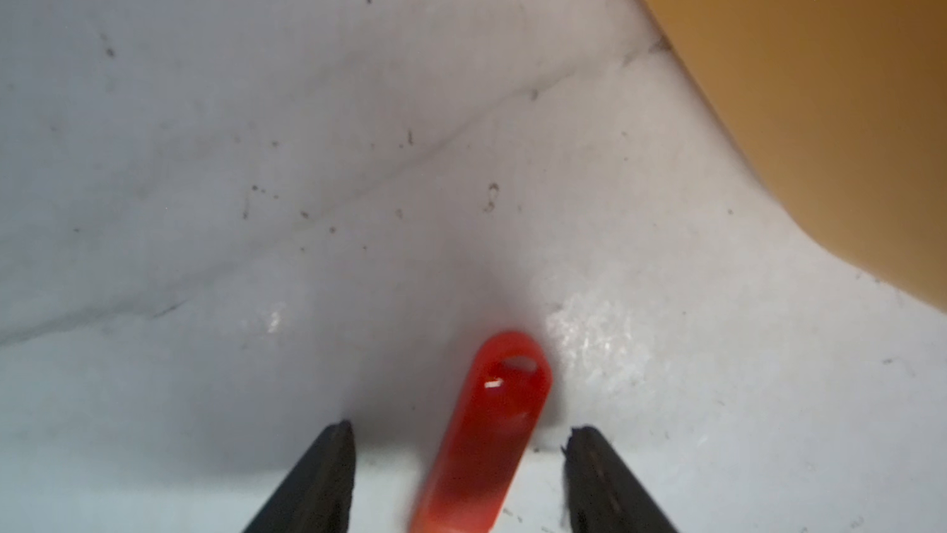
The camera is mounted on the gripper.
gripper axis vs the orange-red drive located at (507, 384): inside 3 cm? Yes
